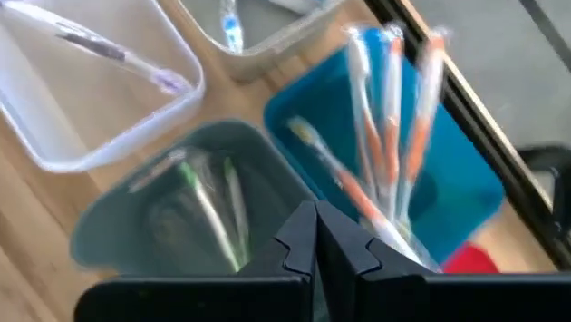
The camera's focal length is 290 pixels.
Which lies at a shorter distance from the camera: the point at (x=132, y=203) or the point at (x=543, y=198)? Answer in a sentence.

The point at (x=132, y=203) is the nearer one.

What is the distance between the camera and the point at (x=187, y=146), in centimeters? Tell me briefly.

20.8 cm or so.

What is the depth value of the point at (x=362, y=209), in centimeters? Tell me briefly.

25.3 cm.

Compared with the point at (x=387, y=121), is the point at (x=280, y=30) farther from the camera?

Yes.

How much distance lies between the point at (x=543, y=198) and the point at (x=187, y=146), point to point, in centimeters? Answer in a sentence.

I get 35.5 cm.

